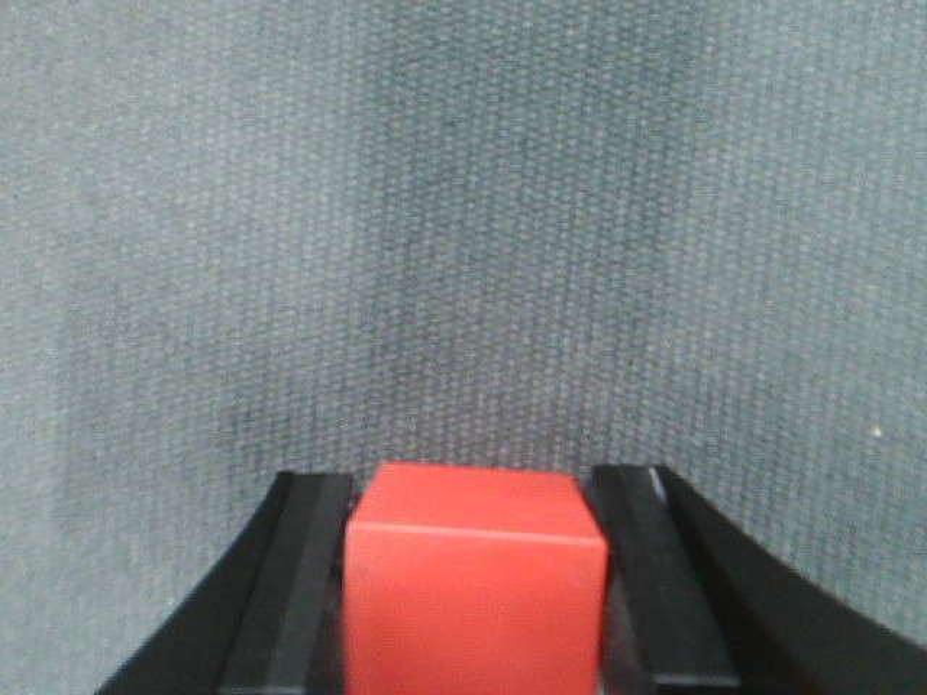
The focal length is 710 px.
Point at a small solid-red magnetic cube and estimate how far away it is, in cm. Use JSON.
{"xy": [474, 565], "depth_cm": 9.0}
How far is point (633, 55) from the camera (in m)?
0.128
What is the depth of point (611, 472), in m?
0.107
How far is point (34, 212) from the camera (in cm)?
13.5
